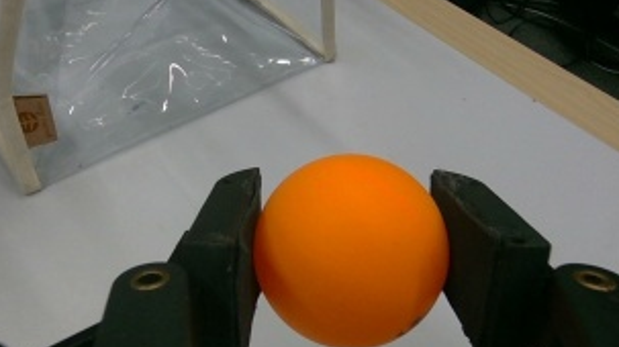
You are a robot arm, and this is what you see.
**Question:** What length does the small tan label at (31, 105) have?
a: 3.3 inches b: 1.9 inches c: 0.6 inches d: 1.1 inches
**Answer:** d

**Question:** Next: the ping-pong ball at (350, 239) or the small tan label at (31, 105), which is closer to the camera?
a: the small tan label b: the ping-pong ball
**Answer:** b

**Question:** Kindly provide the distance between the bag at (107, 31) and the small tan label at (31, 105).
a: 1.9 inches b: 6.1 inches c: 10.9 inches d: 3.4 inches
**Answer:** b

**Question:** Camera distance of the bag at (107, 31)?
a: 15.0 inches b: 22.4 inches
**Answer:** a

